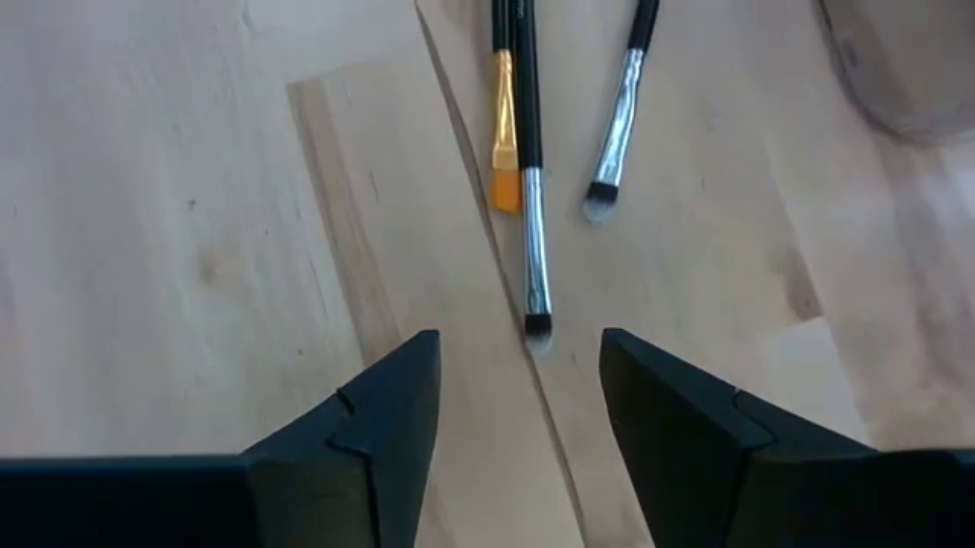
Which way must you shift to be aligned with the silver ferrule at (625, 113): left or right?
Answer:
right
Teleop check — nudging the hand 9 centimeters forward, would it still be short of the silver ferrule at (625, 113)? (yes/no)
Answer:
no
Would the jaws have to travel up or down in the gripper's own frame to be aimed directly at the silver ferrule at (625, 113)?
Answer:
up
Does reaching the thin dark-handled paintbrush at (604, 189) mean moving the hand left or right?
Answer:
right
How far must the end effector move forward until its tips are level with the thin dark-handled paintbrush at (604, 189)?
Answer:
0.046 meters
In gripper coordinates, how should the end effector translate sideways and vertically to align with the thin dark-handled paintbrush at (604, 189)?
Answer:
right: 0.023 meters, up: 0.027 meters
